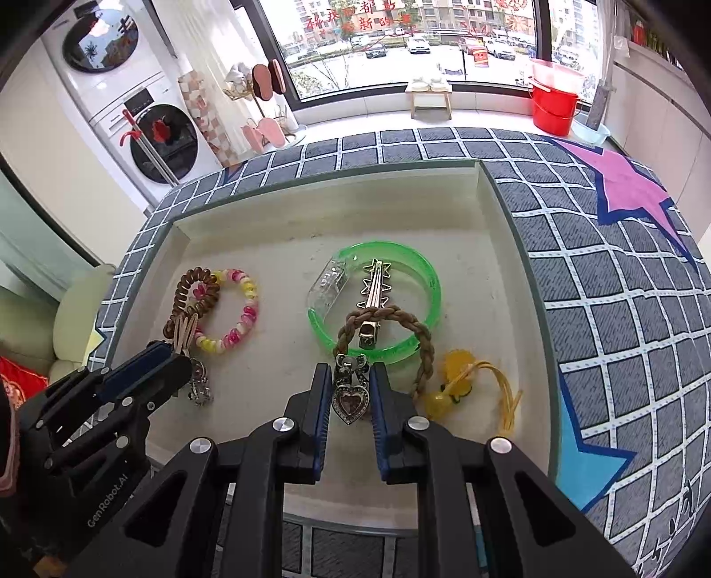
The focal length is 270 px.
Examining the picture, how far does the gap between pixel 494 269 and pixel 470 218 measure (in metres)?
0.046

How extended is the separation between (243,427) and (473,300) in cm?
15.4

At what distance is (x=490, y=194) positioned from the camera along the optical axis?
0.152 m

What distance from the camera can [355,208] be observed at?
0.648 ft

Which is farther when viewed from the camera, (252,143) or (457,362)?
(252,143)

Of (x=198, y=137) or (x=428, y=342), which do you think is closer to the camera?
(x=428, y=342)

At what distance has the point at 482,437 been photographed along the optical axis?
110 mm

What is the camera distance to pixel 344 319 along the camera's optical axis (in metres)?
0.160

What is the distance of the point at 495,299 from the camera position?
0.473 feet

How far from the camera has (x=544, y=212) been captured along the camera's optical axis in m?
0.164

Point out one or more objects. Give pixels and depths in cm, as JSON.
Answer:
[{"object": "yellow tasselled ornament", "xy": [457, 387], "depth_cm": 12.0}, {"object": "heart pendant charm", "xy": [350, 395], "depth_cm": 12.3}]

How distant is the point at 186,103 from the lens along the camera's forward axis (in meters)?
1.106

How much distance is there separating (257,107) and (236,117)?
156mm

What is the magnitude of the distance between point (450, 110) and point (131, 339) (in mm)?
1838

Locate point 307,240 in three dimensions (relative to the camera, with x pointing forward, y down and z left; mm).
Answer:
(201, -48, 31)

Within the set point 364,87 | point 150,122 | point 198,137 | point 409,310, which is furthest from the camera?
point 364,87

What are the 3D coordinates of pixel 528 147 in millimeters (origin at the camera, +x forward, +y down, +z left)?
(208, -165, -191)

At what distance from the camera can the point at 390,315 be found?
13.0 centimetres
